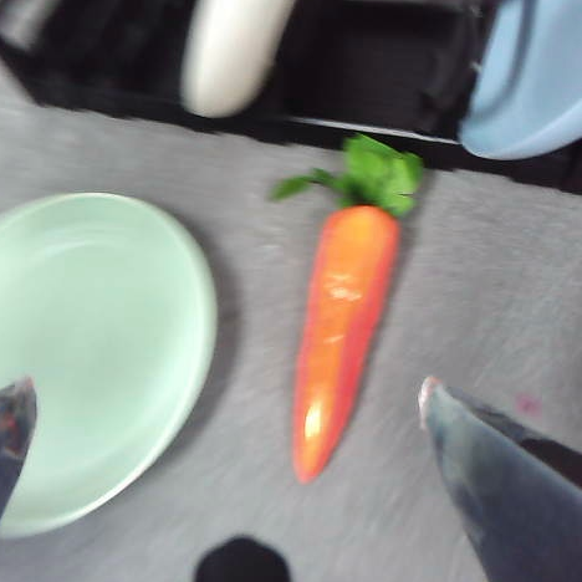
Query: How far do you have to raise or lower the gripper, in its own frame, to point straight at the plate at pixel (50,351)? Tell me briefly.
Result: Shift 3.6 inches down.
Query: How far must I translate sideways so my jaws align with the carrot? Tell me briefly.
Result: It's 2.2 inches right.
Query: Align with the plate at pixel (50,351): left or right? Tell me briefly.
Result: It's left for the plate.
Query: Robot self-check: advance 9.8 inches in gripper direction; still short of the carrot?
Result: No
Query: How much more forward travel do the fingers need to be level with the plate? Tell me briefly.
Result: 7.7 inches more.
